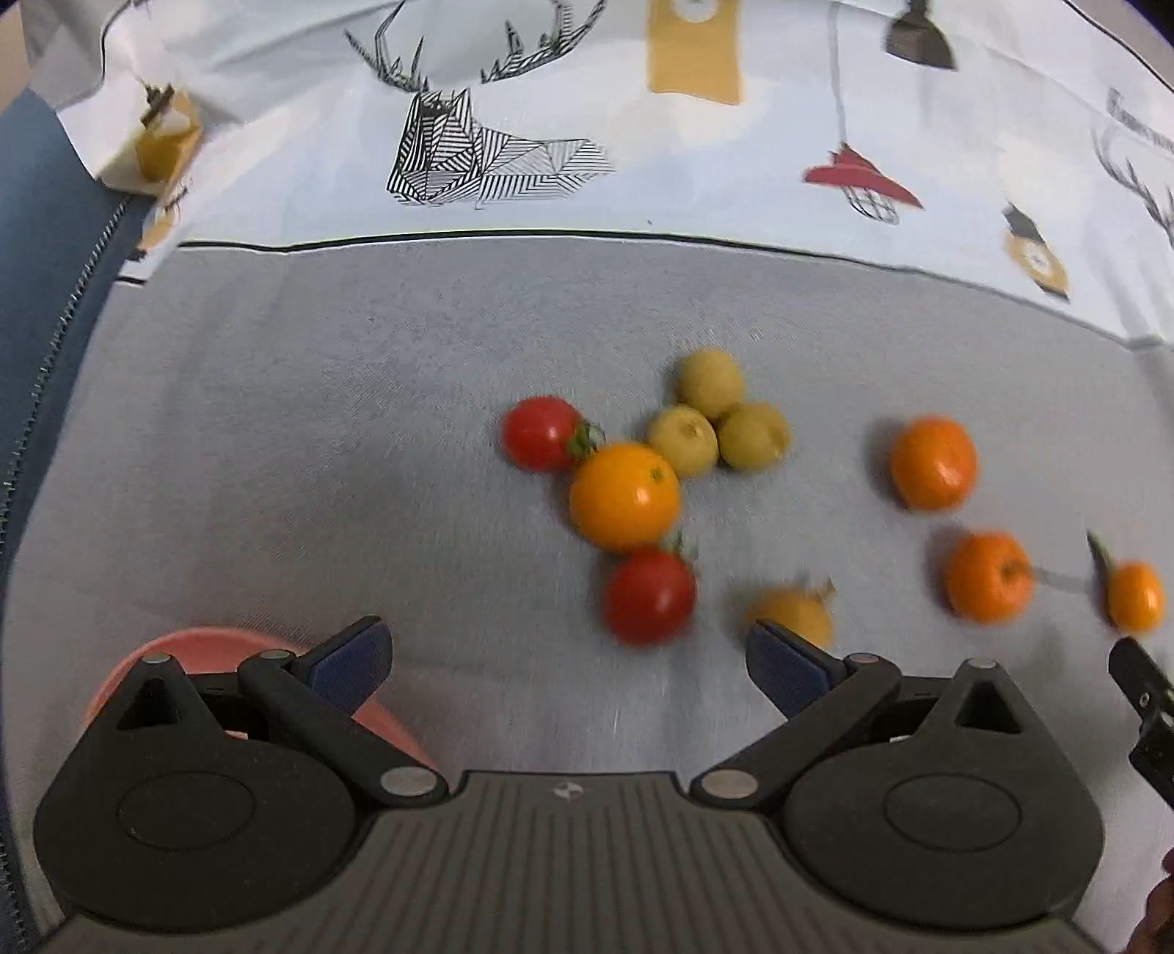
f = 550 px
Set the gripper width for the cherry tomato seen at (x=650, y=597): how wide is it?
about 29 mm
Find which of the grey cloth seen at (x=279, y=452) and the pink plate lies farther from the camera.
the grey cloth
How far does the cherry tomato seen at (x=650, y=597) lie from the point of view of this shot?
about 169 mm
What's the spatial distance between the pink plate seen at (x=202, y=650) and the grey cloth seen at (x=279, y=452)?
about 91 mm
